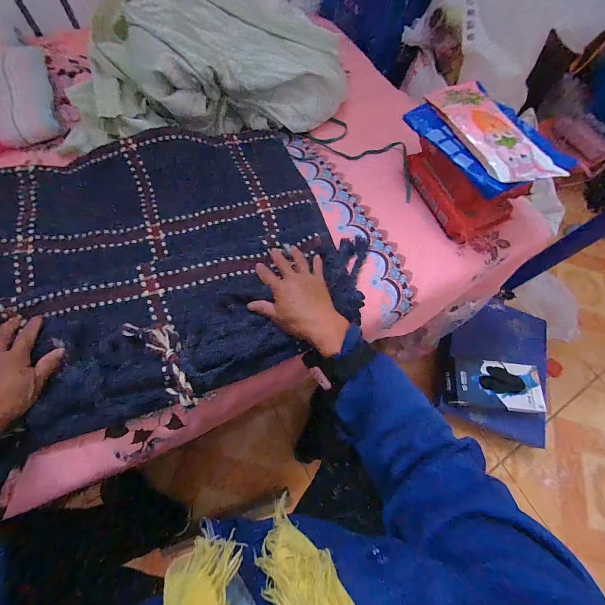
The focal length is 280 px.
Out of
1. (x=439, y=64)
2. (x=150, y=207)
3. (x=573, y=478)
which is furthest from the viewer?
(x=573, y=478)

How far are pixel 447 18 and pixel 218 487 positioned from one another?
4.231ft

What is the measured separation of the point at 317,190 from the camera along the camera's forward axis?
1.759 ft

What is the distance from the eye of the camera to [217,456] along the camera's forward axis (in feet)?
2.58

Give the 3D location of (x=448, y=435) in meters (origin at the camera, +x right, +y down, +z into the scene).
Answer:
(0.167, 0.152, 0.326)

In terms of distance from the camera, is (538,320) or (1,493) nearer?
(1,493)

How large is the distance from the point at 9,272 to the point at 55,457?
0.888 ft

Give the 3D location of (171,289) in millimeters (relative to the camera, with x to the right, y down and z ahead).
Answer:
(-190, -19, 412)

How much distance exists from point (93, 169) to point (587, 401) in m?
1.52

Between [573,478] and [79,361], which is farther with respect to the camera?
[573,478]

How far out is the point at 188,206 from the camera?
48.2 centimetres

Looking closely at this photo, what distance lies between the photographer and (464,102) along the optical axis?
48.8 cm

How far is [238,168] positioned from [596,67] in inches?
61.89

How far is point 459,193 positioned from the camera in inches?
19.74

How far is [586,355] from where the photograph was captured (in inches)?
37.83

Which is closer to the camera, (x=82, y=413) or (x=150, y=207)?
(x=82, y=413)

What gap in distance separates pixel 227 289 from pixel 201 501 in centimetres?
61.8

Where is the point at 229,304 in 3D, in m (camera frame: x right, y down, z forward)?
(-0.107, 0.003, 0.413)

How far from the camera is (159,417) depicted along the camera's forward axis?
15.63 inches

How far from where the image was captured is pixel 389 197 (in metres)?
0.55

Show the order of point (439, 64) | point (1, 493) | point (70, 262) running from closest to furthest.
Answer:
1. point (1, 493)
2. point (70, 262)
3. point (439, 64)

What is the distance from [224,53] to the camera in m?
0.51

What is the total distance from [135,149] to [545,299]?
128.6 centimetres
